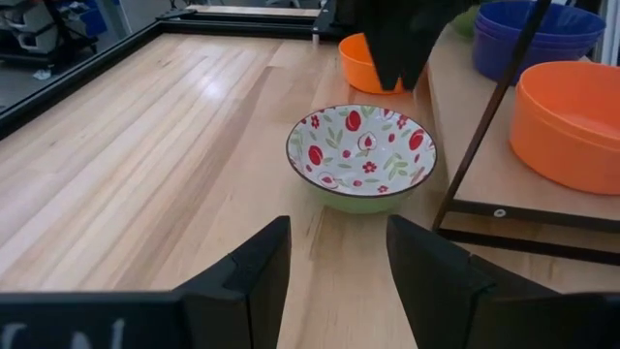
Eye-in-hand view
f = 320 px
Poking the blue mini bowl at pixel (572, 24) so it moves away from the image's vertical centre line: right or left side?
left
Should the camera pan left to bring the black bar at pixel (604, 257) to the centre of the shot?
no
